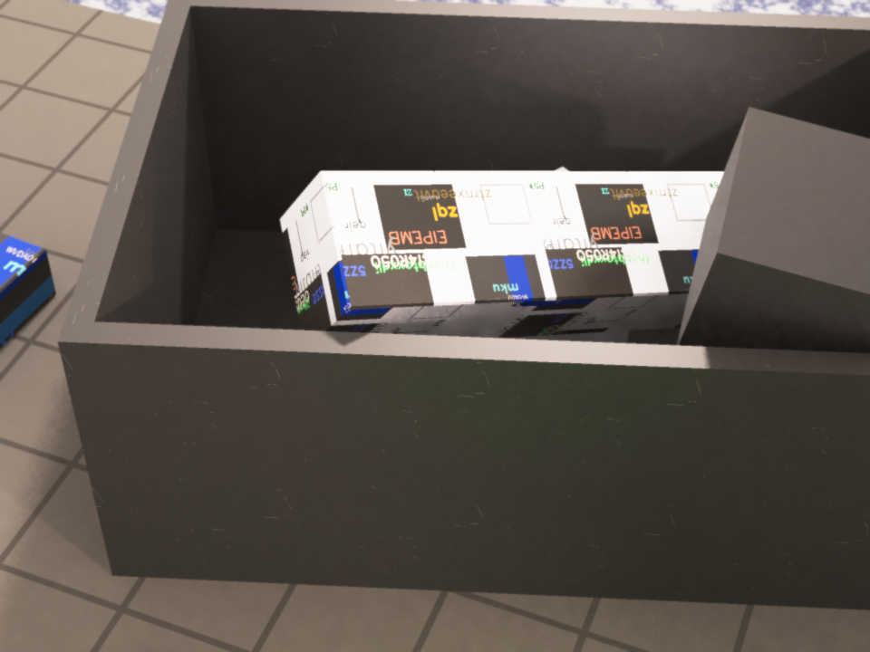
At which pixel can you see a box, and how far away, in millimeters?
(496,251), 489 millimeters

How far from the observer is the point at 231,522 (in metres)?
0.52

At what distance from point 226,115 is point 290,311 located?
87 mm

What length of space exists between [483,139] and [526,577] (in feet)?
0.65

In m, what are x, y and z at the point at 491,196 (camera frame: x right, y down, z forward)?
(0.019, -0.043, 0.496)

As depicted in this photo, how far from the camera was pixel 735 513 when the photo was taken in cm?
49.9

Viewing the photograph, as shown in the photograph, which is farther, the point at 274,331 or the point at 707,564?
the point at 707,564

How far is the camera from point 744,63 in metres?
0.60

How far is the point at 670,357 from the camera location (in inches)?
17.91

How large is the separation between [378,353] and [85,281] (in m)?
0.10

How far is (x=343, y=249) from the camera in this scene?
0.46 m

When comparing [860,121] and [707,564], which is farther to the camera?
[860,121]

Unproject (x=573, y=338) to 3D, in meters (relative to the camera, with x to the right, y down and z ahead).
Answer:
(0.054, 0.005, 0.586)

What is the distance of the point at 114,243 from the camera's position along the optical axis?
49.0 centimetres

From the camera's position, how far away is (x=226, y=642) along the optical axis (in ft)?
1.71

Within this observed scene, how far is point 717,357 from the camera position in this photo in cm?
45.5

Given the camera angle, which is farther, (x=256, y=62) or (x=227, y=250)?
(x=227, y=250)

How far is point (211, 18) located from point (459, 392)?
0.717ft
